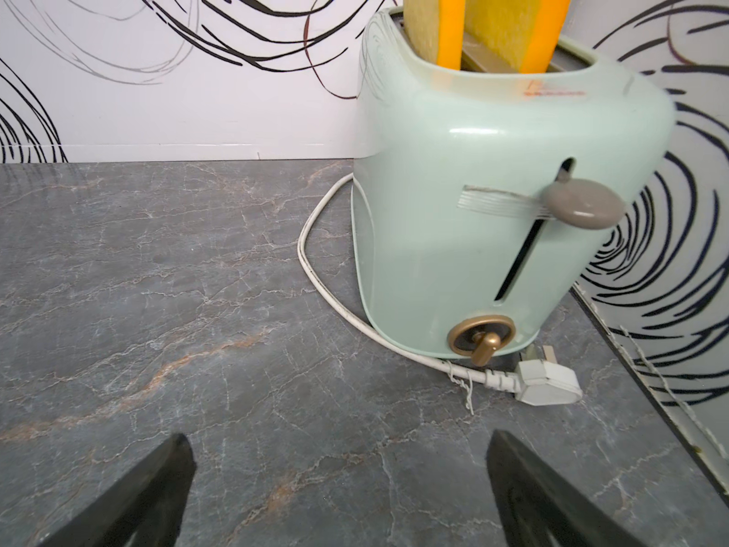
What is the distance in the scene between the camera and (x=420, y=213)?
0.146 meters

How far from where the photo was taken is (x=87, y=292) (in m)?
0.244

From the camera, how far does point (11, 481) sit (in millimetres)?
157

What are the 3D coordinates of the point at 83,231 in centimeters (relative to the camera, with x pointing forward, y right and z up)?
(29.2, -28.9, 4.0)

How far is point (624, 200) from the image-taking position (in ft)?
0.455

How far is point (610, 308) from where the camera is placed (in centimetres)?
32.4

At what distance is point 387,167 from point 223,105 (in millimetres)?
353

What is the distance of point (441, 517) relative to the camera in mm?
172

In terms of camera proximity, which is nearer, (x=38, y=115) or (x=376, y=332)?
(x=376, y=332)

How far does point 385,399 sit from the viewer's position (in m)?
0.211

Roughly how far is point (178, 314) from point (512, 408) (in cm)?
25.8

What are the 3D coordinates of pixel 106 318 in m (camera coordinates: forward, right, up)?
(0.230, -0.207, -0.034)

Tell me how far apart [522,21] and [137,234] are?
1.144ft

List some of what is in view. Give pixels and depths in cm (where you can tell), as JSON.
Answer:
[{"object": "white cable", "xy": [321, 286]}, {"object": "white plug", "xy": [548, 379], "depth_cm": 19.8}, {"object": "mint-green toaster", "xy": [481, 190], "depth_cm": 12.9}]

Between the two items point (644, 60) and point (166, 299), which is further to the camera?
point (644, 60)

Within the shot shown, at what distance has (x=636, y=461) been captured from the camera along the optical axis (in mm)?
202

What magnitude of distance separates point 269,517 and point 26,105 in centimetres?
53.8
